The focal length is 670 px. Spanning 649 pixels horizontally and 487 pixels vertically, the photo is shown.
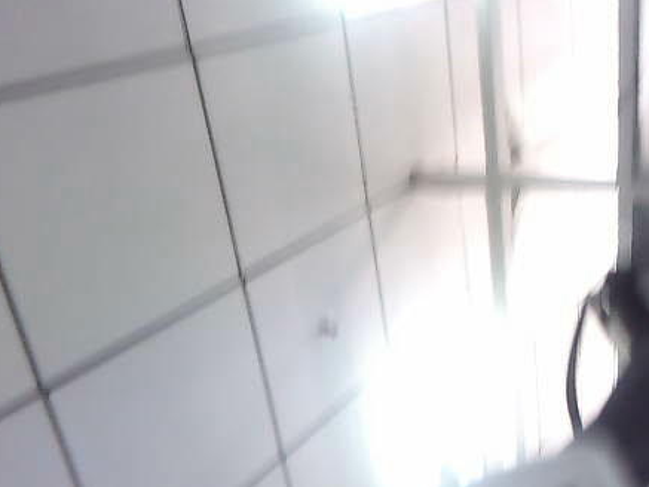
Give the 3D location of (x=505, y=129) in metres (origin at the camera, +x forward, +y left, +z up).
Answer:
(2.050, -0.550, 0.345)

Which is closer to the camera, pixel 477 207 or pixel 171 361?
pixel 171 361

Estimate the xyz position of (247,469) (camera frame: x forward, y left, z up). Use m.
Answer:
(1.807, 0.208, -0.610)

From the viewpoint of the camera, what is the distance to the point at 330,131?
1906mm

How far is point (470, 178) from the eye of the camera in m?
2.102

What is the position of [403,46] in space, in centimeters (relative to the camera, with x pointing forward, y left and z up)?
(210.6, -24.4, 61.0)

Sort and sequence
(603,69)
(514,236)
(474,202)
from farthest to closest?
(603,69), (474,202), (514,236)

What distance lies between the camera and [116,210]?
4.750 ft

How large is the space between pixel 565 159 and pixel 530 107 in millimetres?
527

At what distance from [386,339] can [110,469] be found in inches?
39.33

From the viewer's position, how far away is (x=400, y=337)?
2266 millimetres

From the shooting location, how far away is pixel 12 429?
4.380 feet

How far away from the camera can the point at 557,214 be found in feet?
8.601

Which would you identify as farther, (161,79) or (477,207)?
(477,207)

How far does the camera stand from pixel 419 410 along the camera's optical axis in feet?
7.879

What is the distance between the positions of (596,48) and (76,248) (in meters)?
2.596

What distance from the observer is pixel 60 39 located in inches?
52.02

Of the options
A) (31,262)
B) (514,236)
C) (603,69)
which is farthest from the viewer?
(603,69)

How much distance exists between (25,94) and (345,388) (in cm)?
124.4

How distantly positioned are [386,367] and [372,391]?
0.097 meters

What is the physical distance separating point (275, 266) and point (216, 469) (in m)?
0.546

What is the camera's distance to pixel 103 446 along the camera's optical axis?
1481mm

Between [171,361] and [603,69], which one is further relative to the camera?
[603,69]
